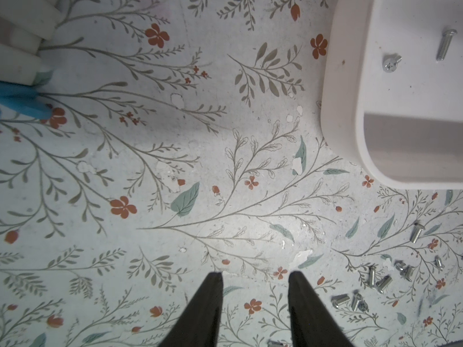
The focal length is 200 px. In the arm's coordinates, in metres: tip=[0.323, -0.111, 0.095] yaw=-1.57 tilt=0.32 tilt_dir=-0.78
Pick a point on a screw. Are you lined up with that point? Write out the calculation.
Screw: pixel (446, 36)
Going straight down, the gripper lands at: (238, 205)
Offset right in the image ≈ 0.196 m
Offset up in the image ≈ 0.141 m
Image right, in the arm's axes = (cos(yaw), sin(yaw)) = (cos(-1.57), sin(-1.57)) = (0.001, -1.000)
Image up, in the arm's axes = (-sin(yaw), cos(yaw)) = (1.000, 0.001)
Move = offset right × image right + offset up × image up = 0.196 × (0.001, -1.000) + 0.141 × (1.000, 0.001) = (0.141, -0.196) m
Goal = tip + move = (0.323, -0.111) + (0.141, -0.196) = (0.464, -0.307) m
Distance to move = √(0.141² + (-0.196)²) = 0.241 m
Lined up (within 0.02 m)? 0.241 ≥ 0.02, so no
